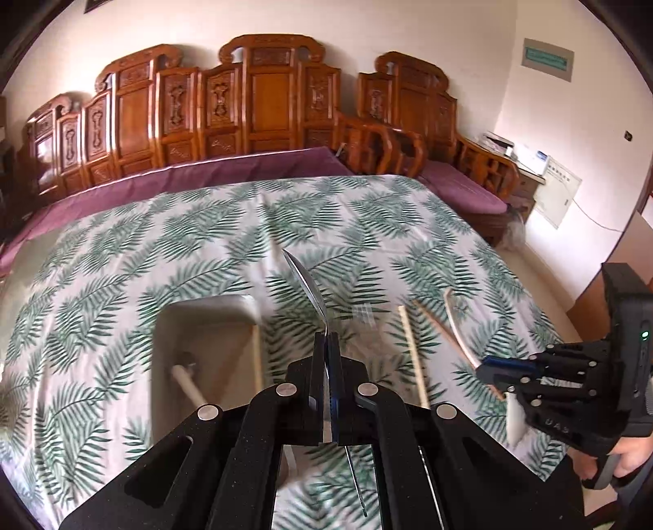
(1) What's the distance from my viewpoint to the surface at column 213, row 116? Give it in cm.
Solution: roughly 92.2 cm
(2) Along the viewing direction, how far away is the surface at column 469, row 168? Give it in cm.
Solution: roughly 125.0 cm
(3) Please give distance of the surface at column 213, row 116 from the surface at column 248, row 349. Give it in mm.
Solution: roughly 1152 mm
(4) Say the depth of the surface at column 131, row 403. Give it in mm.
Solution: roughly 200 mm
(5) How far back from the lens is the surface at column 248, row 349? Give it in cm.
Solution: roughly 28.0 cm
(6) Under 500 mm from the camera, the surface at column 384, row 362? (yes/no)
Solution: yes
